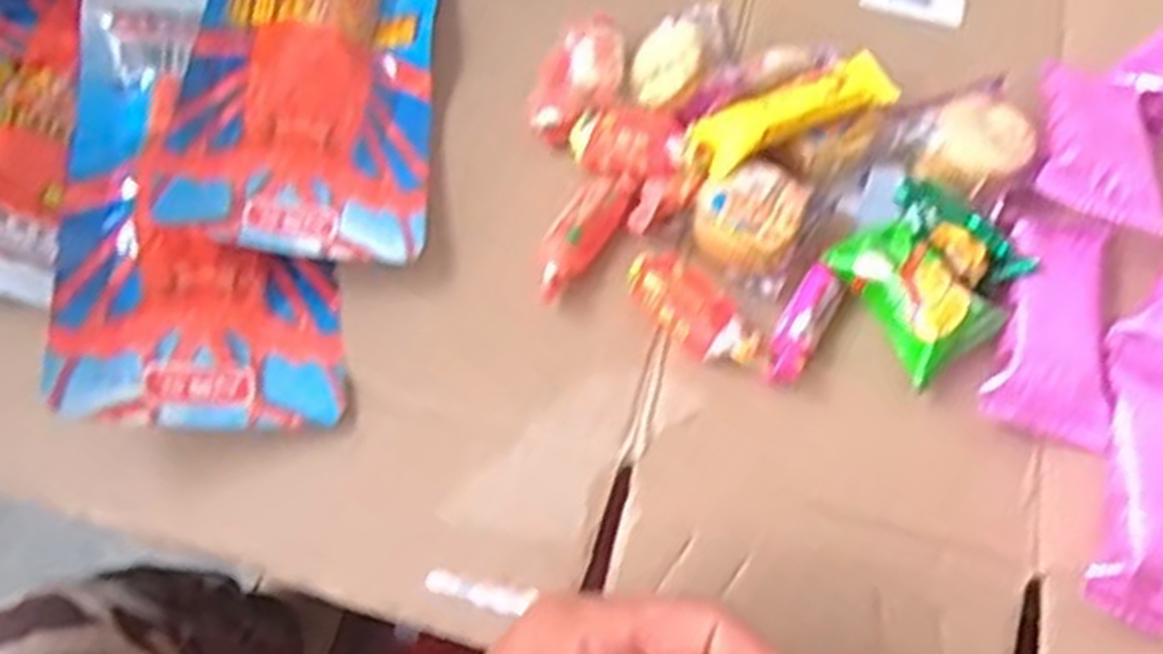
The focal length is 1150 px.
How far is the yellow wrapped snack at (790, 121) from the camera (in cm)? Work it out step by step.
Edges: (687, 158), (886, 73)
True span ≈ 8.5 cm
Apparent span = sqrt((886 - 687)^2 + (158 - 73)^2) = 216 px
Depth = focal length * true span / apparent span = 1150 * 8.5 / 216 = 45.3 cm
